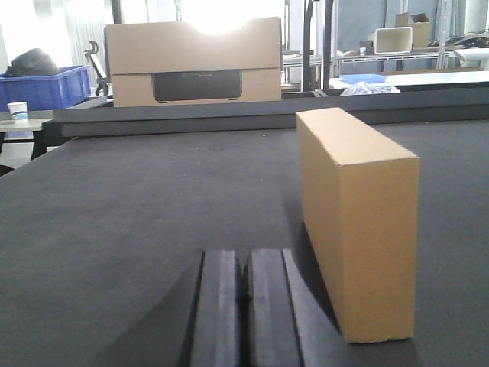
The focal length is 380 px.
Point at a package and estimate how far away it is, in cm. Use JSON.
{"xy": [359, 175], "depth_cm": 26.2}
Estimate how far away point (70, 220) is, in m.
0.552
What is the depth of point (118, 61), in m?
1.024
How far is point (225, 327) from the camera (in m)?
0.079
